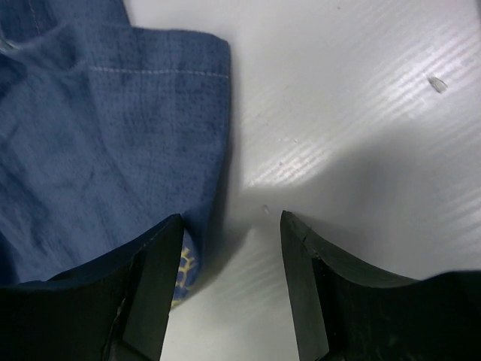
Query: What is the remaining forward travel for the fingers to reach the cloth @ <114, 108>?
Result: Approx. 5.1 cm.
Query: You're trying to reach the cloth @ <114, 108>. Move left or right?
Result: Left.
